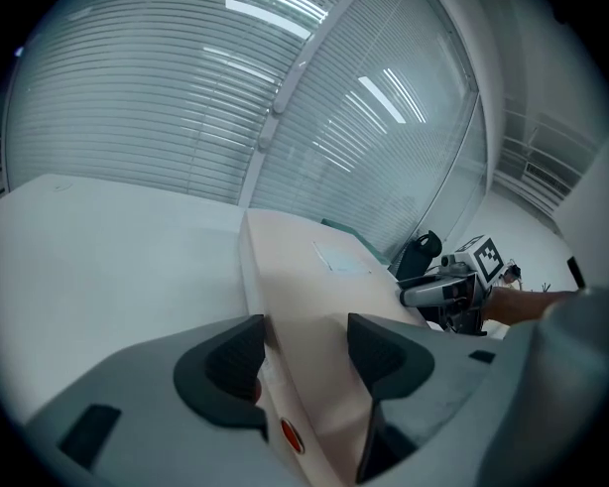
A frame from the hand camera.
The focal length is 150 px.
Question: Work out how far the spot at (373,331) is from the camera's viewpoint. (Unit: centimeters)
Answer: 6.6

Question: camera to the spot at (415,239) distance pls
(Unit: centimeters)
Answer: 101.7

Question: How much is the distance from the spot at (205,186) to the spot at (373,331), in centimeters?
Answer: 48.1

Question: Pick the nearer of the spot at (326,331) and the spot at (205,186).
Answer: spot at (326,331)

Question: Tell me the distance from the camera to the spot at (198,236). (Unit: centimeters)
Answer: 24.8

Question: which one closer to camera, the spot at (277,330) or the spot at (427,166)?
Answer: spot at (277,330)

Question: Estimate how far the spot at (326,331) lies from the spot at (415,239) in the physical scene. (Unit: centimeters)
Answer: 126.0

